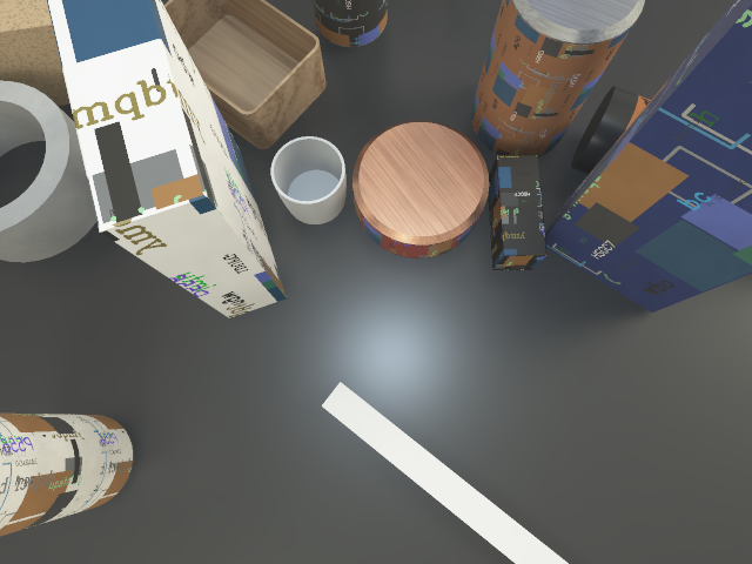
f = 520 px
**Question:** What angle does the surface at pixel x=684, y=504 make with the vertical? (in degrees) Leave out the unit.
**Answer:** 90

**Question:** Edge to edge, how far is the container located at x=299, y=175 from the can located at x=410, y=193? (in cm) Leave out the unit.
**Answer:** 0.4

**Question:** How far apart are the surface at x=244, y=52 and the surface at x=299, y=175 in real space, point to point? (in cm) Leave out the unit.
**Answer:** 10.9

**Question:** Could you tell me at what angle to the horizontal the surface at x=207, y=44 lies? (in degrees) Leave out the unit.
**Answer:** 0

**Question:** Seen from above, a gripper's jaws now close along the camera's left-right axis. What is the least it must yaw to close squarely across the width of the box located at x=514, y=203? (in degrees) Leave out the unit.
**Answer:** 2

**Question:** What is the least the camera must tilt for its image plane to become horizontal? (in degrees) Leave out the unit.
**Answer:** 15

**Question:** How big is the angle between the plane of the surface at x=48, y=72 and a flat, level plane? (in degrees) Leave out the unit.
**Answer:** 90

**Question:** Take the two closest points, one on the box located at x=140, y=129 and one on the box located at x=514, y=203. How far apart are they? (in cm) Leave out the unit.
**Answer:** 13.5

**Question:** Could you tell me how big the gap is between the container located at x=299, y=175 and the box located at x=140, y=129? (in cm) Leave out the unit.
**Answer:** 1.7

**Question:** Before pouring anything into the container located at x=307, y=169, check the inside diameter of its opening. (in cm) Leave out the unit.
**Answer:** 4.2

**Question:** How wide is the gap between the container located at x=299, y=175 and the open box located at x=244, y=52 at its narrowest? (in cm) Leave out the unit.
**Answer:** 2.8

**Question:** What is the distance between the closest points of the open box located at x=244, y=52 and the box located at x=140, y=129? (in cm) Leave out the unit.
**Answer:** 0.9

